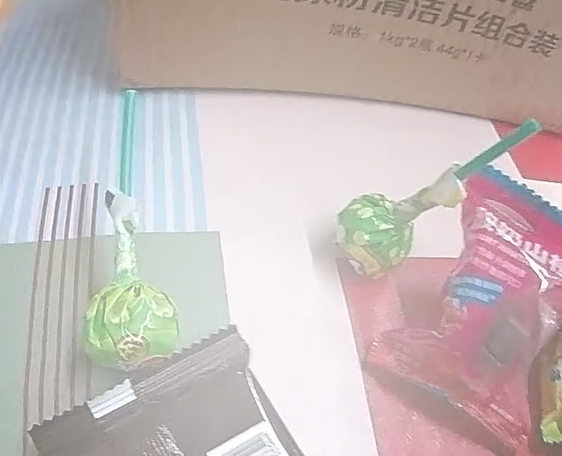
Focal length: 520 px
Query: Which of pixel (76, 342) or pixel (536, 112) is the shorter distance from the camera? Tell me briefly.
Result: Looks like pixel (76, 342).
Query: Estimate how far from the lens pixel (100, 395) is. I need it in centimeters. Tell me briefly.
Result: Somewhere near 12.0 cm.
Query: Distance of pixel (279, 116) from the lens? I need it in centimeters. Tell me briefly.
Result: Close to 21.6 cm.
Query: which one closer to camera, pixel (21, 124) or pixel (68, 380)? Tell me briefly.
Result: Pixel (68, 380) is nearer the lens.
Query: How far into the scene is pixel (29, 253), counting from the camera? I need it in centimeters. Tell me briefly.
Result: Somewhere near 15.5 cm.
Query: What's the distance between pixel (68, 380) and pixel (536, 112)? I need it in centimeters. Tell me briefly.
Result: Around 24.2 cm.
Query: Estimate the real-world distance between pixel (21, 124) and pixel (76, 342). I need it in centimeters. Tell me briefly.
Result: 10.6 cm or so.
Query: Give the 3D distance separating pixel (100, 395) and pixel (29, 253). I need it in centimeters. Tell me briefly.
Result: Looks like 6.2 cm.
